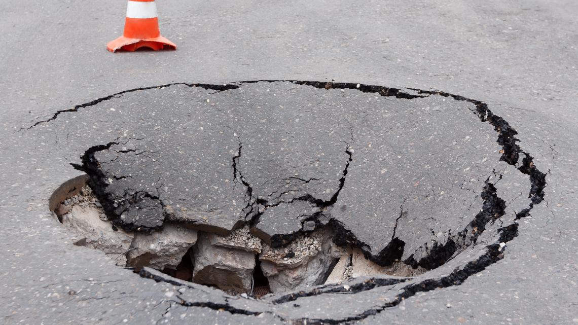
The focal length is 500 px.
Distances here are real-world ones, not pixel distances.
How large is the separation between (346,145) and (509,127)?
3.91ft

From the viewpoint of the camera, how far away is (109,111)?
3766mm

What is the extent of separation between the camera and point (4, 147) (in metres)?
3.30

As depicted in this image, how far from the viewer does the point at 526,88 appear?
14.0 feet

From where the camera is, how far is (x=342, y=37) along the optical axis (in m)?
5.13

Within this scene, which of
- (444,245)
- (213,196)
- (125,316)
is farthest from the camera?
(213,196)

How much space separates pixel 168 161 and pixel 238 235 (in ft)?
2.48

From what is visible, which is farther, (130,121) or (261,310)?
(130,121)

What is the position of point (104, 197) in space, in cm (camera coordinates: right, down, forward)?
(-129, 24, 346)

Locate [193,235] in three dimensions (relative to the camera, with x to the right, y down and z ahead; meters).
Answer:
(-0.72, 0.55, 3.73)

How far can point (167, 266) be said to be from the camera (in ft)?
12.7

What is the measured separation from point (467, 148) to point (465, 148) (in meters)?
0.01

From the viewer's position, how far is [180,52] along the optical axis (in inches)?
188

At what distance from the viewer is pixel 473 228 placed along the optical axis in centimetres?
293

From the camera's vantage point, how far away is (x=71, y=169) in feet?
10.6

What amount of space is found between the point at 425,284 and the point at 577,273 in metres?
0.76

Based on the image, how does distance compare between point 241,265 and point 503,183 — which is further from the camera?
point 241,265

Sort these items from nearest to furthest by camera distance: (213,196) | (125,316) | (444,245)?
(125,316) < (444,245) < (213,196)

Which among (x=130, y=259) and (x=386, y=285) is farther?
(x=130, y=259)

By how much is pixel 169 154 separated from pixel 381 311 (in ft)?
6.73

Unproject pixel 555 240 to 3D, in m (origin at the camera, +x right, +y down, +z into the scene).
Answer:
(1.42, 0.42, 2.64)

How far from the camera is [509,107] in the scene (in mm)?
3891

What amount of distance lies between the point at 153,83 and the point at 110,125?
632mm
